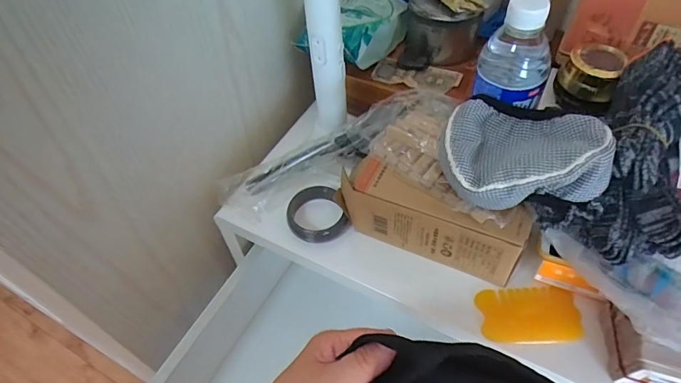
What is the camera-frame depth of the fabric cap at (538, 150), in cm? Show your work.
Edge pixels: (439, 146), (611, 173)
Actual size across the view ≈ 14.2 cm
Apparent size = √((611 − 439)² + (173 − 146)²) = 174 px
Focal length ≈ 440 px
Distance = focal length × actual size ÷ apparent size = 440 × 14.2 ÷ 174 = 35.9 cm
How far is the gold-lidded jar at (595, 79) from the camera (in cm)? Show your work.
Edge pixels: (604, 44), (575, 112)
Actual size across the view ≈ 7.4 cm
Apparent size = √((604 − 575)² + (112 − 44)²) = 74 px
Distance = focal length × actual size ÷ apparent size = 440 × 7.4 ÷ 74 = 44.0 cm
